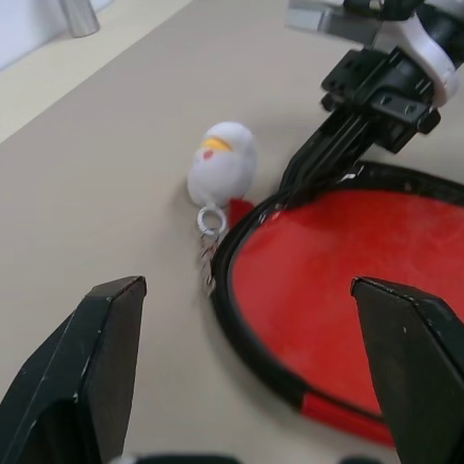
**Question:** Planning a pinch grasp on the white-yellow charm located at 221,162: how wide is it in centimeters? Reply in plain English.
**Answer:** The true width of the white-yellow charm located at 221,162 is 4.9 centimetres.

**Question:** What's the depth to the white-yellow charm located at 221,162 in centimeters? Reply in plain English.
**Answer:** In camera coordinates, the white-yellow charm located at 221,162 has a depth of 28.7 centimetres.

